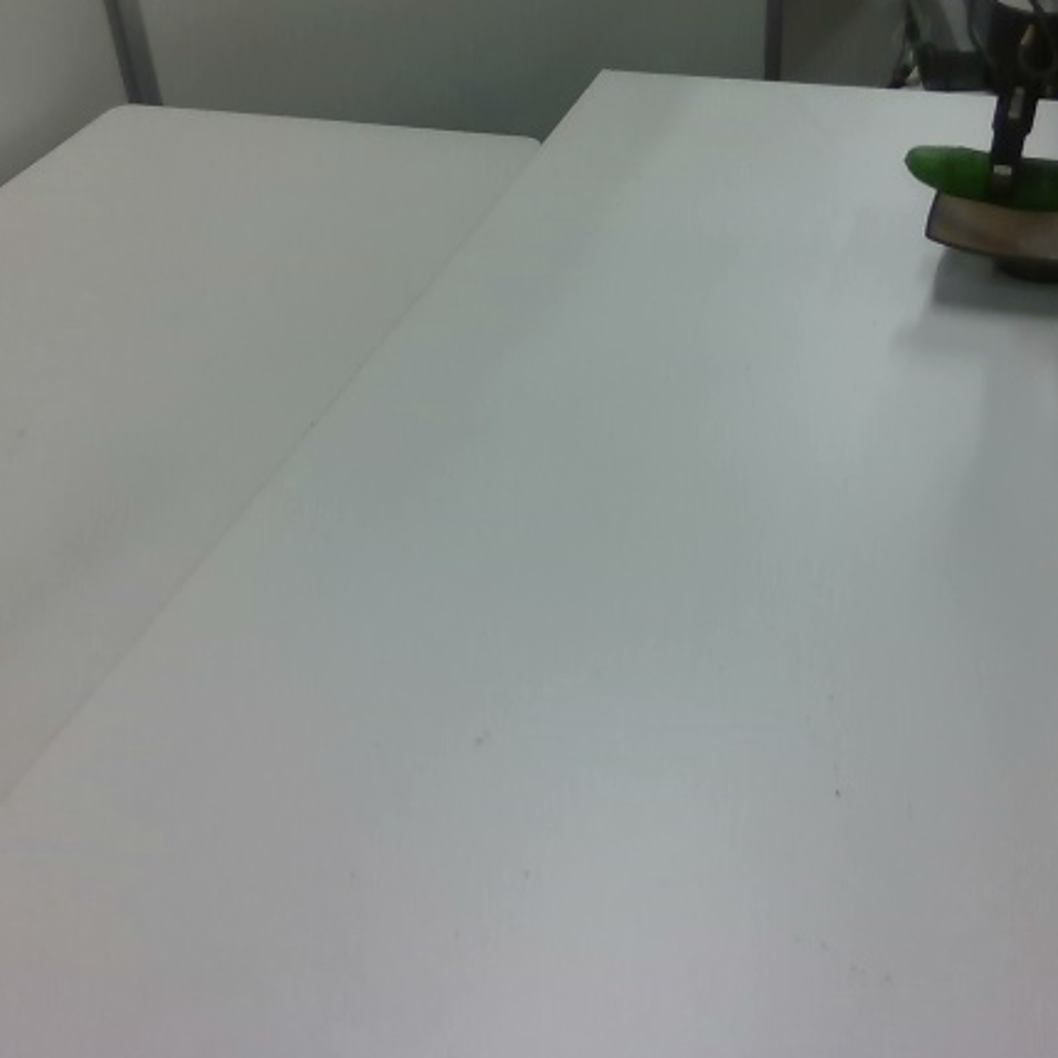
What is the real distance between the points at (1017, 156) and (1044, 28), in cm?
11.3
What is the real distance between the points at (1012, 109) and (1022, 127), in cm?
1.8
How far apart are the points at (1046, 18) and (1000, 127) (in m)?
0.098
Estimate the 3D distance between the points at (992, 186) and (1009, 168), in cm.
2.3
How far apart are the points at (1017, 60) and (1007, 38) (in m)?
0.021
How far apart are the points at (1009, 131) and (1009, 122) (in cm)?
1.1
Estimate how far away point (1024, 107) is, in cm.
132.7
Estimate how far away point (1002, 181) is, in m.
1.381
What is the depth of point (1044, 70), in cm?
130.7
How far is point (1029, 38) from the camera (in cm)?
129.1
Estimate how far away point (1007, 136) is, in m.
1.327
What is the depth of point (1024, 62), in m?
1.305
